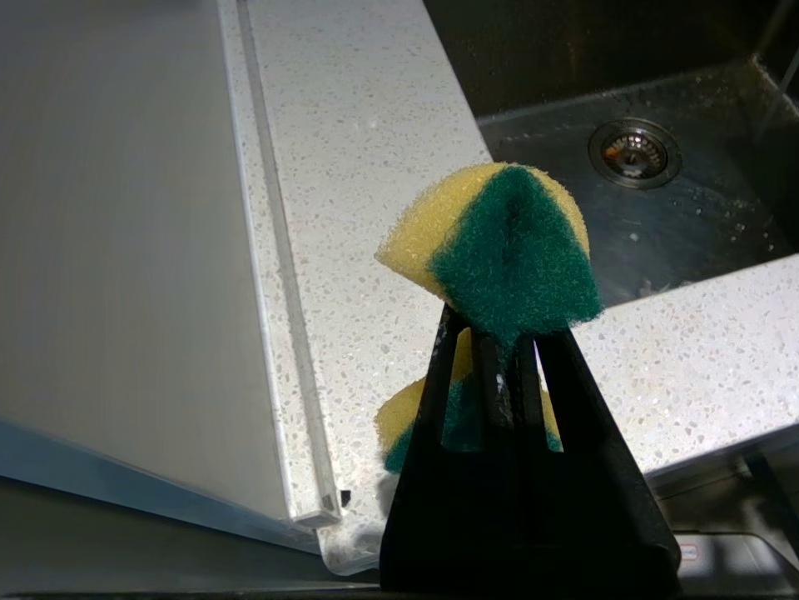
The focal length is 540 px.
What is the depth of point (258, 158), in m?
0.39
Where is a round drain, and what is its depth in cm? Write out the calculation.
Location: (635, 157)
Edge pixels: (589, 153), (679, 153)
Apparent span = 679 − 589 = 90 px
Physical span ≈ 11.7 cm
Depth = focal length × physical span ÷ apparent span = 540 × 11.7 ÷ 90 = 70.2 cm
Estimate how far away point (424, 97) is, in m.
0.44
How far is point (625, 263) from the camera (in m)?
0.62
